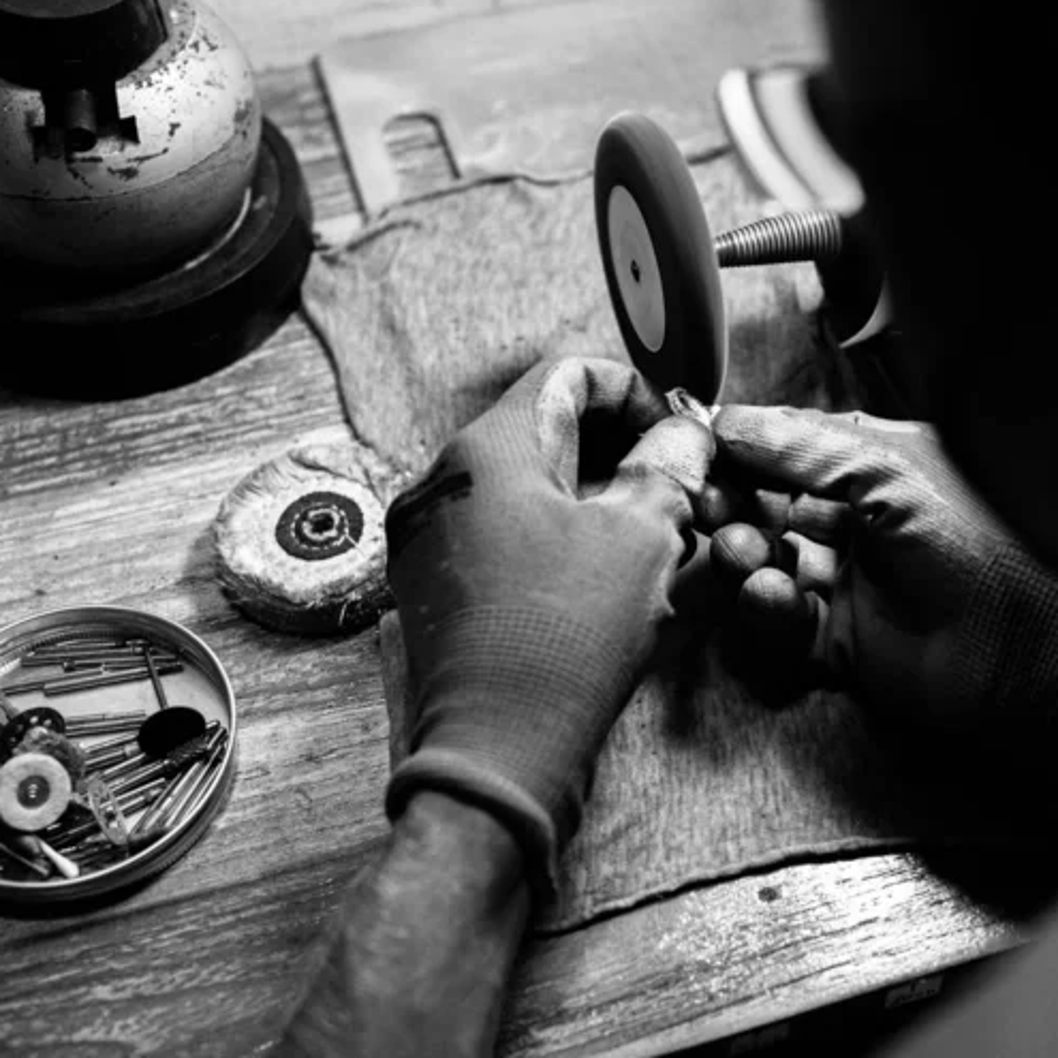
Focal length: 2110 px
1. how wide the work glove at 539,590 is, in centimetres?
10.1 cm.
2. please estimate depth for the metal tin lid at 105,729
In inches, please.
31.9 in.
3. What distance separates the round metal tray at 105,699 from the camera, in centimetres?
82.3 cm.
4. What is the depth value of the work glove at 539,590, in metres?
0.742 m.
